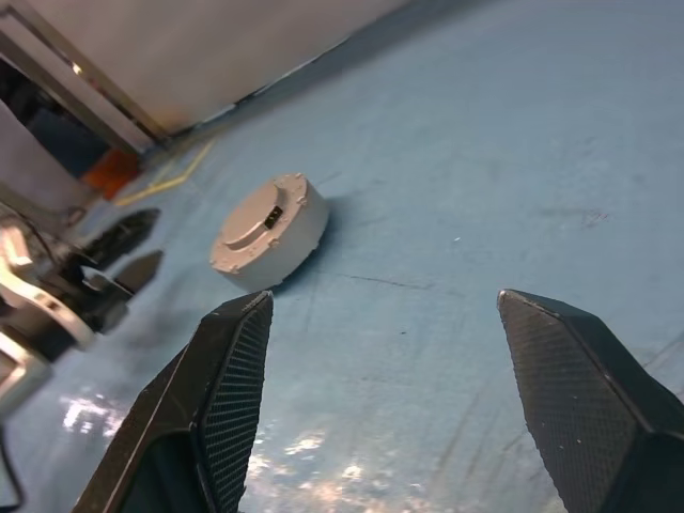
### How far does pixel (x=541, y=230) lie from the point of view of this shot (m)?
0.193

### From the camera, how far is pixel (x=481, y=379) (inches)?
6.5

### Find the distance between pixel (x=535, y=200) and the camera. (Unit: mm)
206

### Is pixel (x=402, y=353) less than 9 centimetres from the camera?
no

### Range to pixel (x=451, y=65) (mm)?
353

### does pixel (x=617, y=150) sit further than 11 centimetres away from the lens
yes

